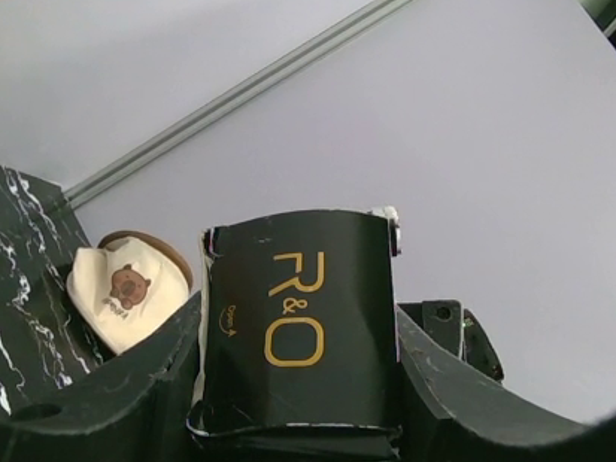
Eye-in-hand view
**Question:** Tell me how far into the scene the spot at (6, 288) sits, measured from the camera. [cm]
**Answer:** 70.0 cm.

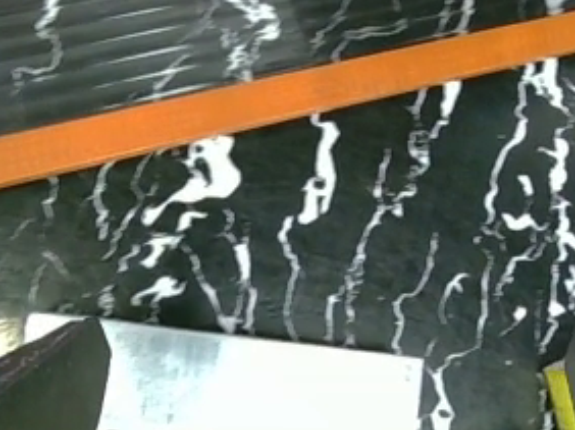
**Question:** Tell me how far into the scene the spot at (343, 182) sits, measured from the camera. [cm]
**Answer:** 39.6 cm.

